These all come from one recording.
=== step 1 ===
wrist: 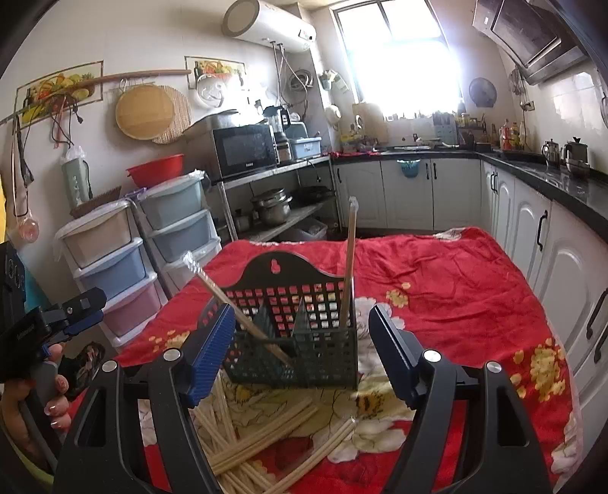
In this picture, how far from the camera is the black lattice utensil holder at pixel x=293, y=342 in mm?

219 mm.

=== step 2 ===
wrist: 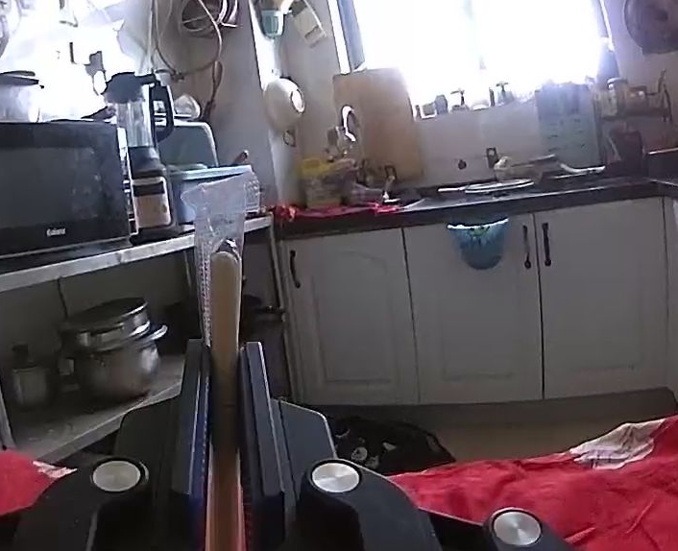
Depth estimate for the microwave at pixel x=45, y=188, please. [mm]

1022 mm.

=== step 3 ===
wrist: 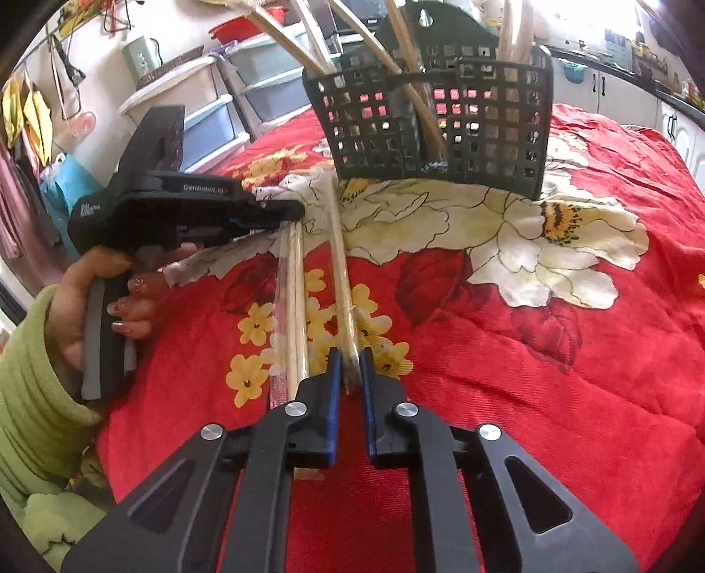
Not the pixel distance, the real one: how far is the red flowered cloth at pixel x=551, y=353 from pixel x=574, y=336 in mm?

18 mm.

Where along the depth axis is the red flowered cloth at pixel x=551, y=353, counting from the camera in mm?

96 mm.

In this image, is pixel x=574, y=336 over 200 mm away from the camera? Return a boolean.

False

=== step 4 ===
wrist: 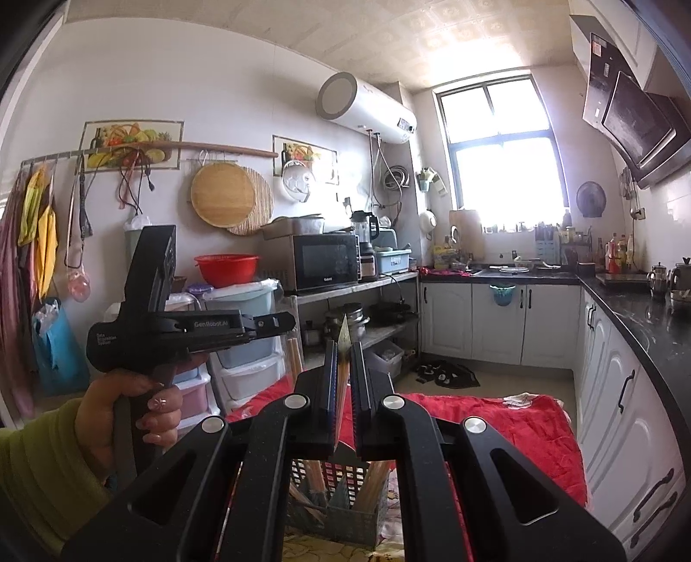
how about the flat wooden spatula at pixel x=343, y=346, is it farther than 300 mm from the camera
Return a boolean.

False

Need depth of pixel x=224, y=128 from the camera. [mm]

1217 mm.

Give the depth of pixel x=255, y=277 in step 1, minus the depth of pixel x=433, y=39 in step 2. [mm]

-2014 mm.

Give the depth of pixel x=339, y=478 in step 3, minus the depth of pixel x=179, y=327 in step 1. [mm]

-319 mm.

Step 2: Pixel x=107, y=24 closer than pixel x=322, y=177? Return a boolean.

True

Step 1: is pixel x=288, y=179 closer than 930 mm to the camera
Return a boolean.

False

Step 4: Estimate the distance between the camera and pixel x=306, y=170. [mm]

1573 mm.

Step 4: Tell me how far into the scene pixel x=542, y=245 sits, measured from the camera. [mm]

1715 mm.

